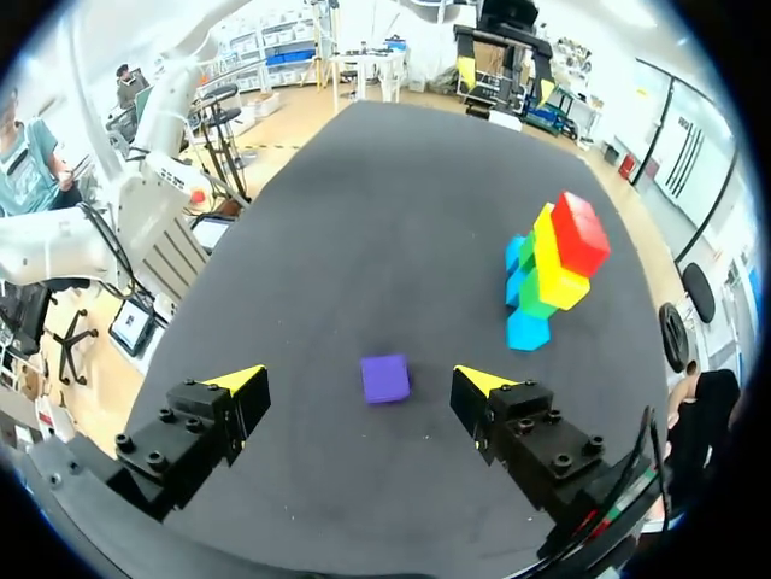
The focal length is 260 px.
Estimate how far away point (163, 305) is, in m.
0.394
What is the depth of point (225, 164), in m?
1.504
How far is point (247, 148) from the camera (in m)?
2.007
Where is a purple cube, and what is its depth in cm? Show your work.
Position in the image: (386, 378)
Edges: (363, 381), (410, 376)
Span in pixels = sqrt((410 - 363)^2 + (381 - 376)^2) = 47 px
Physical span ≈ 3.1 cm
Distance = focal length * physical span / span in pixels = 260 * 3.1 / 47 = 17.1 cm
